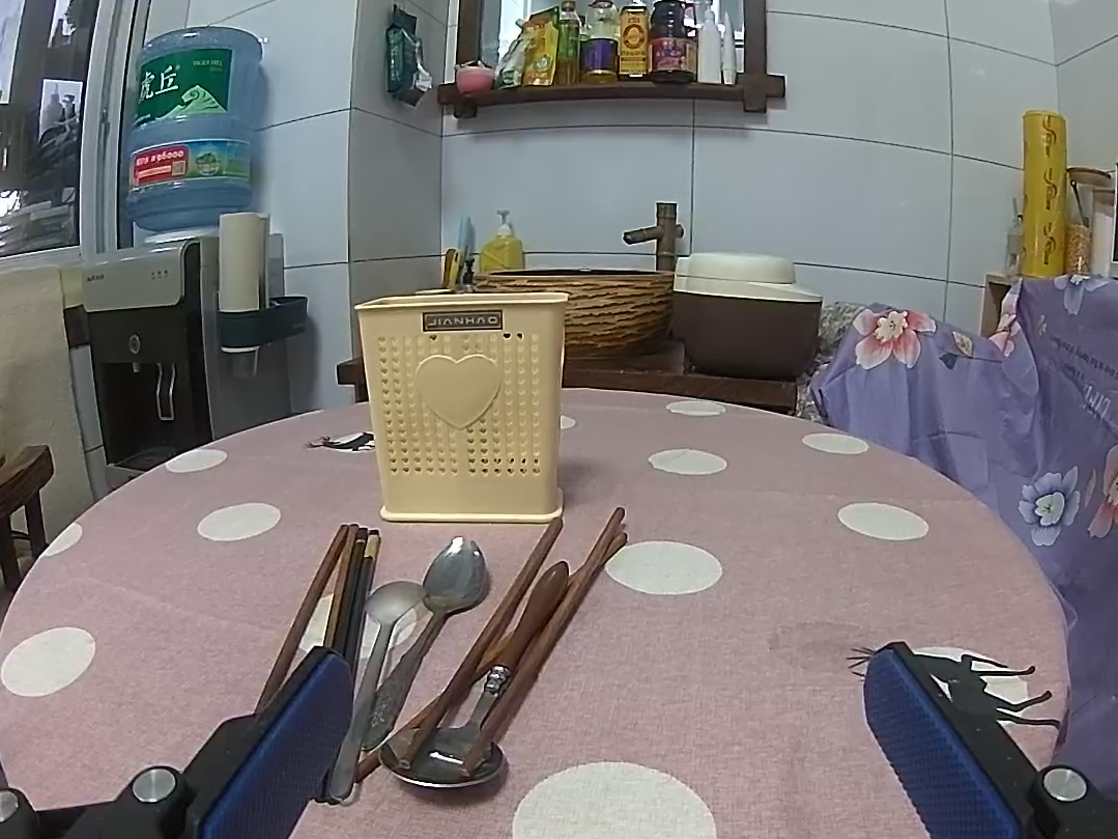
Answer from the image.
Distance of the brown wooden chopstick at [337, 544] from the lens? Answer in a sentence. The camera is separated from the brown wooden chopstick at [337, 544] by 394 mm.
Camera-to-cream utensil basket at [463, 371] range? Answer in a sentence. The camera depth at the cream utensil basket at [463, 371] is 411 mm.
Tell me the width of the cream utensil basket at [463, 371] in the real world. Answer in a sentence. The real width of the cream utensil basket at [463, 371] is roughly 131 mm.
